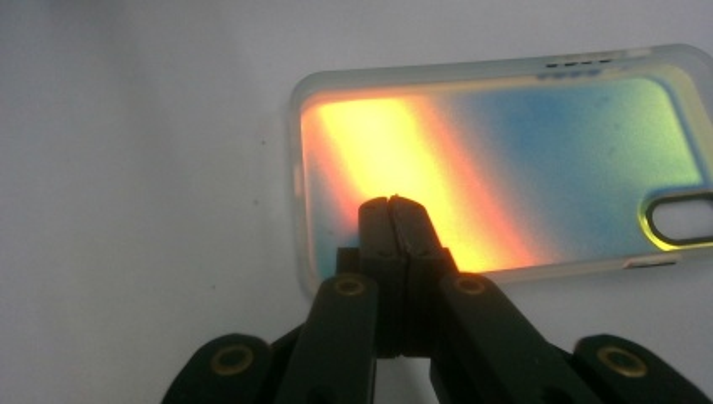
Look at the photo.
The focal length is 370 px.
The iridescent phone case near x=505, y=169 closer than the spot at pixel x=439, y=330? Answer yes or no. no
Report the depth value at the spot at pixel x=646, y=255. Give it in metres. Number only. 0.120
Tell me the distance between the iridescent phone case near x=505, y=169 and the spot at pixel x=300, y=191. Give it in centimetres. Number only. 7.1
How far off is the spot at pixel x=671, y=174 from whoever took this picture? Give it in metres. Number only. 0.128
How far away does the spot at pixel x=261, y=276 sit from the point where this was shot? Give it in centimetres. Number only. 11.6
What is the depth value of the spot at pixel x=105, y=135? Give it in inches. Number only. 5.0
